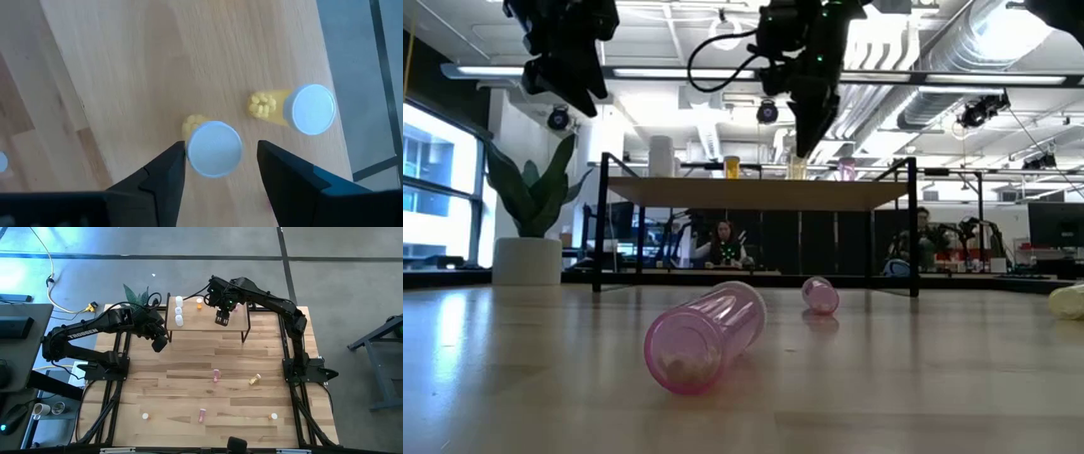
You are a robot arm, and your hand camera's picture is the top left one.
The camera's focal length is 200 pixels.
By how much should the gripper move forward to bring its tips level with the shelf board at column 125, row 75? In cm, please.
Still 4.6 cm.
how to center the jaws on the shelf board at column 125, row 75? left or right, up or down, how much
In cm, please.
You'd go 6.6 cm to the left and 3.1 cm up.
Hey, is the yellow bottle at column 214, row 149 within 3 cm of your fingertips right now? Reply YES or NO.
YES
